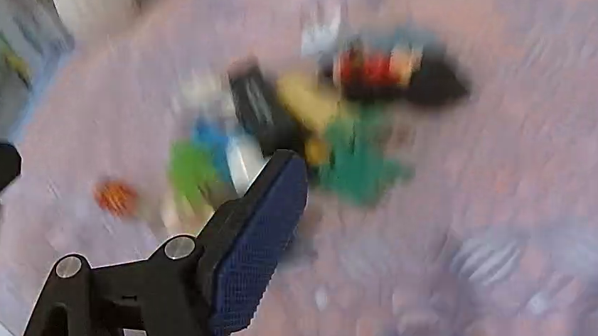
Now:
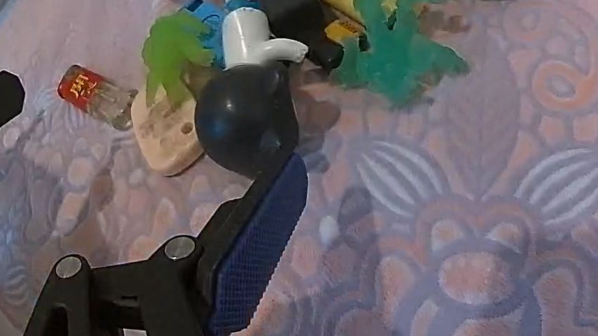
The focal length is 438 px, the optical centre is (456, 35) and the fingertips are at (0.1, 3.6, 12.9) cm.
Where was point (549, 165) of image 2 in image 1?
[474, 244]
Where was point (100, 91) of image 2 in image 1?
[134, 202]
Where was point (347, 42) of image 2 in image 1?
[321, 159]
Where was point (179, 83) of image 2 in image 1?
[198, 193]
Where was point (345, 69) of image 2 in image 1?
[322, 180]
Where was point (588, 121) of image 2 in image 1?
[505, 208]
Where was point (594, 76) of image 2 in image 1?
[511, 169]
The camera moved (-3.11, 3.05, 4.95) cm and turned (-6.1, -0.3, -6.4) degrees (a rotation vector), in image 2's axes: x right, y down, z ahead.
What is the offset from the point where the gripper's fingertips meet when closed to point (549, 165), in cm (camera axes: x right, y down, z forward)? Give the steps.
In image 1: (474, 244)
Lens distortion: large, but it has little effect on this depth
Without the rotation = (474, 244) rotated by (6.1, 0.3, 6.4) degrees = (456, 190)
Disparity in x = 456 - 549 = -93 px
Pixels from centre = 456 - 456 = 0 px
Depth = (focal length * move right - pixels from centre * move ahead) / disparity = (438 * (-3.11) - 0 * 4.95) / (-93) = (-1362.18 - 0) / (-93) = -1362.18 / (-93) = 14.6 cm
Right of the camera ≈ 3.2 cm
Down from the camera ≈ 4.5 cm
Offset = (right, down, depth) - fingertips = (3.2, 4.5, 14.6) - (0.1, 3.6, 12.9) = (3.1, 0.9, 1.7) cm
Is that point where the fingertips would close? maybe
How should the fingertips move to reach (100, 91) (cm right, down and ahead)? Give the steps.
In image 1: (134, 202)
Lens distortion: too large to triangulate
Estimated depth ≈ 16.9 cm
Right of the camera ≈ -18.3 cm
Down from the camera ≈ 2.9 cm
Offset = (right, down, depth) - fingertips = (-18.3, 2.9, 16.9) - (0.1, 3.6, 12.9) = (-18.4, -0.7, 4.0) cm
Is that point where the fingertips would close? no
